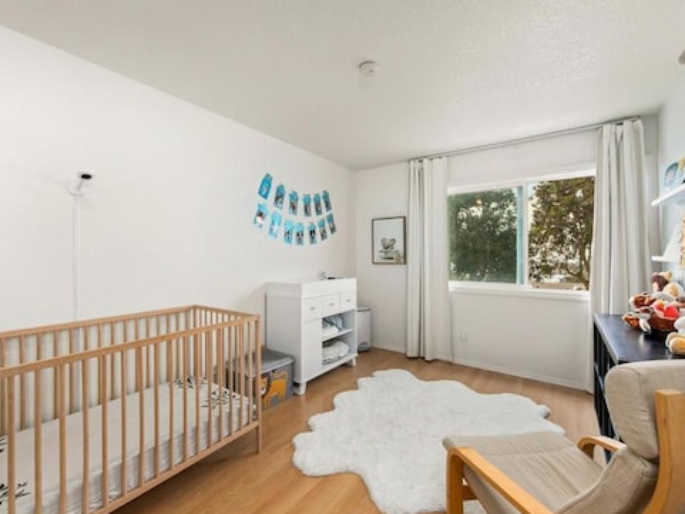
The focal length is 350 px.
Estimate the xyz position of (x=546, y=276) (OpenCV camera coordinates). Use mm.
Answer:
(1949, 202, 3636)

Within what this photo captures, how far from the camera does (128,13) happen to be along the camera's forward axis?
1597mm

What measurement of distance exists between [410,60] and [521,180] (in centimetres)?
210

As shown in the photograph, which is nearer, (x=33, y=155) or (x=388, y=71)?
(x=33, y=155)

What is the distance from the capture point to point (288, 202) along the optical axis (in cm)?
356

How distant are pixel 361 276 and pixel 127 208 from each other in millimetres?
2989

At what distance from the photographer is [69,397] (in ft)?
5.90

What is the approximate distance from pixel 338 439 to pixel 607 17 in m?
2.65

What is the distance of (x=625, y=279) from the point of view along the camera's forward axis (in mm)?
3042

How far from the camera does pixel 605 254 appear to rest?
3129 mm

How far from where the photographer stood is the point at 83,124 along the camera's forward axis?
1.97 metres

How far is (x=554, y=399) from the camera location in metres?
3.04

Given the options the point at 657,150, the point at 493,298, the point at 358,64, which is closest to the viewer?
the point at 358,64

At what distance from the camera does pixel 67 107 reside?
6.24 feet

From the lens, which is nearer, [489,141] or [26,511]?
[26,511]

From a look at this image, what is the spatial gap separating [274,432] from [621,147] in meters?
3.49

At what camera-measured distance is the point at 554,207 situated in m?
3.60

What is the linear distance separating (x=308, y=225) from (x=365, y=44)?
7.02 ft

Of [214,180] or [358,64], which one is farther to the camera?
[214,180]

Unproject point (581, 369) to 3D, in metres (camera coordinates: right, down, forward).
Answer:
(2.09, 1.00, 3.31)

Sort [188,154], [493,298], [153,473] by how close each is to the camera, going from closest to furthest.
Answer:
[153,473]
[188,154]
[493,298]

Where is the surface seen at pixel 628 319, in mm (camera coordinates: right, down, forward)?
(1778, 400, 2397)

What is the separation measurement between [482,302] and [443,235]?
811mm
